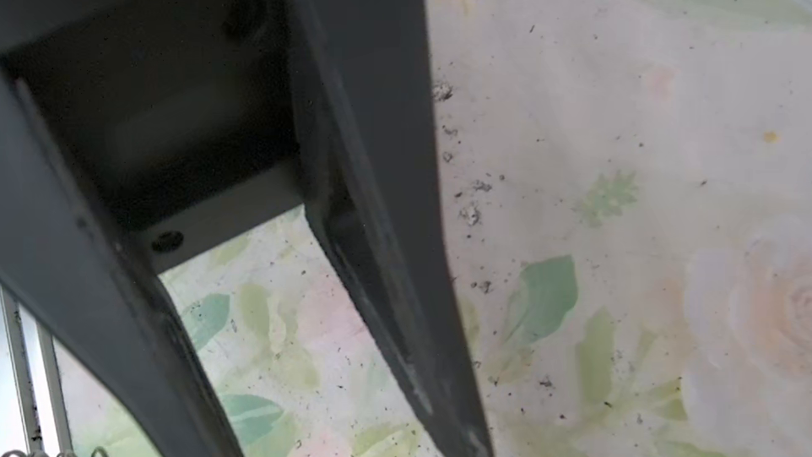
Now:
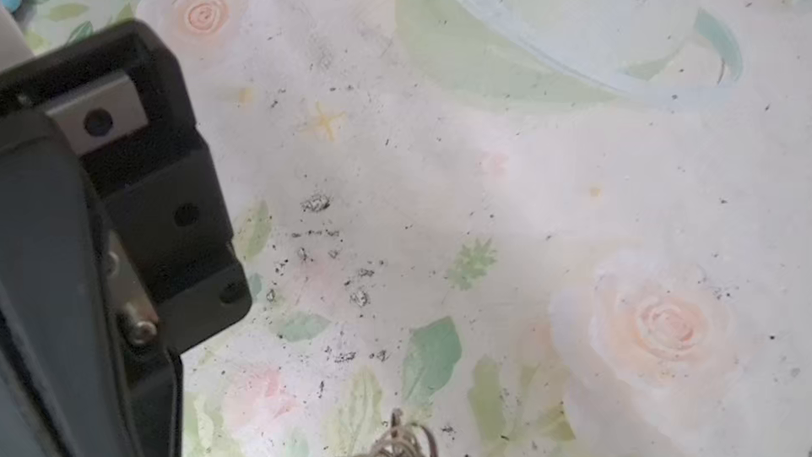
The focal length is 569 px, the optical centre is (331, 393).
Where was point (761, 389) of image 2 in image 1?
out of view
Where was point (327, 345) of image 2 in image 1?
hidden
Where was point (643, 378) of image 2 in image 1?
[777, 369]
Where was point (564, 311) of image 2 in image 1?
[703, 275]
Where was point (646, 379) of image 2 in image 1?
[781, 371]
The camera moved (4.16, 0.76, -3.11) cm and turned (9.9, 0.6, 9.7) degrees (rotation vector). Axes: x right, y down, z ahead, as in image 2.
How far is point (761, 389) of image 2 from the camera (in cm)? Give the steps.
Match in image 1: out of view, so can't triangulate
Depth by eye: about 29.5 cm
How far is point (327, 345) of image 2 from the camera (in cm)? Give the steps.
Match in image 1: hidden, so can't triangulate
Depth by eye: about 33.9 cm
